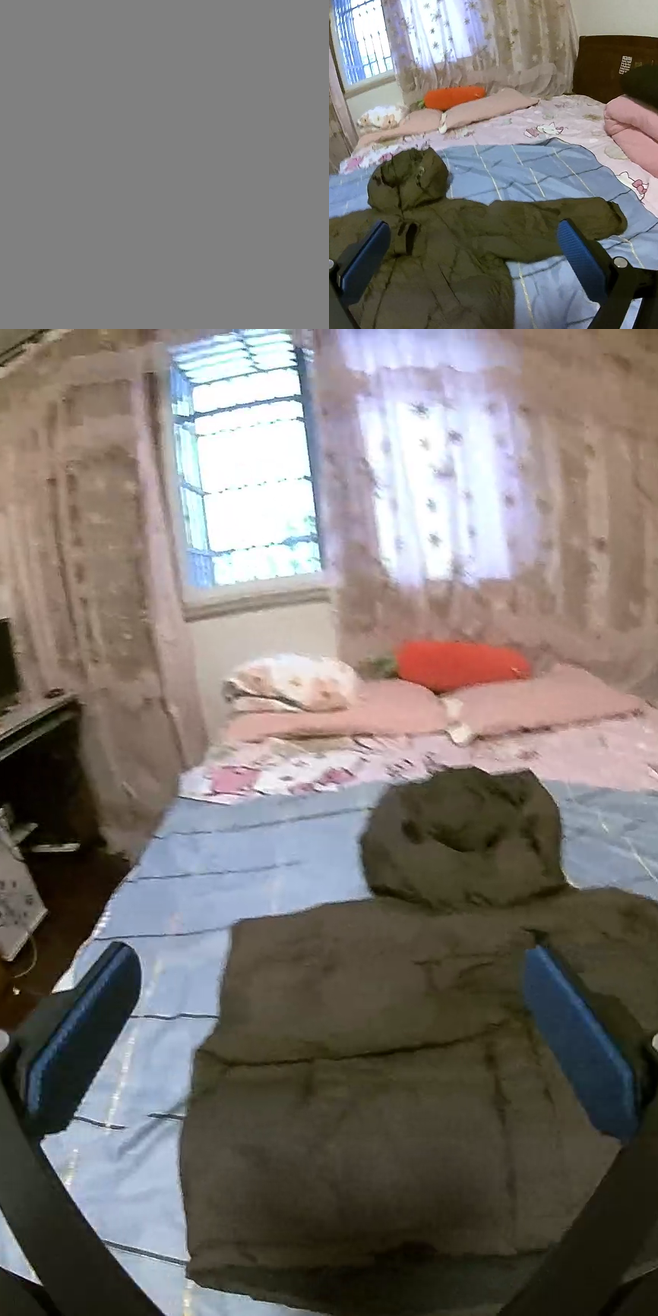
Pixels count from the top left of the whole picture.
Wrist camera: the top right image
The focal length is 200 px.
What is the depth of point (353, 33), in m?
1.348
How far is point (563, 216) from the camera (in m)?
0.470
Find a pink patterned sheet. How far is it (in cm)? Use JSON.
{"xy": [543, 118], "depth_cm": 114.1}
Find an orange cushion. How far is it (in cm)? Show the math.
Position in the image: (455, 95)
Edge pixels: (423, 101), (485, 95)
Span in the image = sqrt((485 - 423)**2 + (101 - 95)**2) = 62 px
Real span ~ 50.1 cm
Distance from the camera = focal length * real span / span in the image = 200 * 50.1 / 62 = 161.6 cm
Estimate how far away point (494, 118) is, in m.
1.311
